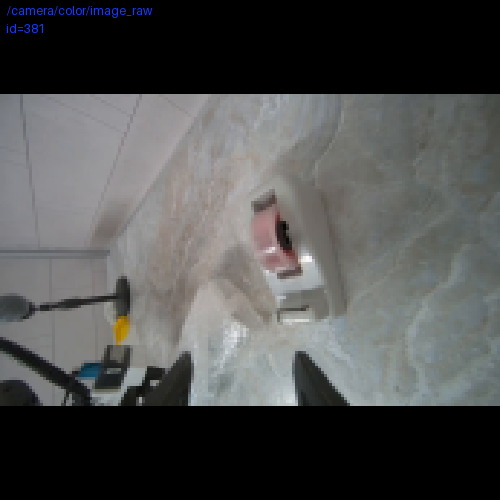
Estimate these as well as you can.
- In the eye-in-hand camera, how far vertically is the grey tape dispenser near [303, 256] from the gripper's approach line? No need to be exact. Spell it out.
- twenty-eight millimetres up
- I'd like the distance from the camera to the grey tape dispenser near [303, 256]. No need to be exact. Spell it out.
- one hundred thirty-six millimetres
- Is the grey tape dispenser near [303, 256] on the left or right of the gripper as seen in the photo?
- right
